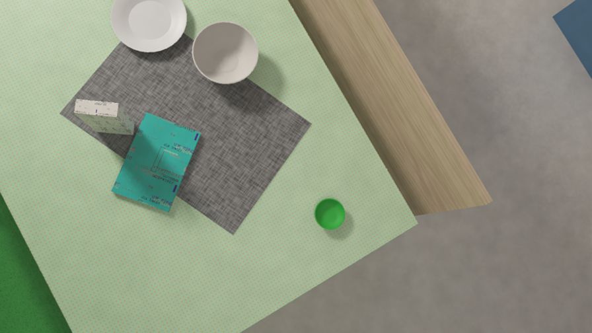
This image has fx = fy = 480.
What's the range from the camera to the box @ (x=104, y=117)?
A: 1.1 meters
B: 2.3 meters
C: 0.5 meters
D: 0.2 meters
A
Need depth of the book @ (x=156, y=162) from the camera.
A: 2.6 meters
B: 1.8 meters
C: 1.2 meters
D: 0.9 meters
C
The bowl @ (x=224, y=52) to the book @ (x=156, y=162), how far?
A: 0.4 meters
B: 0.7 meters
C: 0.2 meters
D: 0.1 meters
A
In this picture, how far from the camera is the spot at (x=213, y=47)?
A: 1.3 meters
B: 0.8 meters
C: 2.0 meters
A
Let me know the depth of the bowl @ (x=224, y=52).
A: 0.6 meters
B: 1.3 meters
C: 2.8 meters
B
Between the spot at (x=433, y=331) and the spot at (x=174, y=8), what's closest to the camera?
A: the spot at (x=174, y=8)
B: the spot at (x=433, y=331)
A
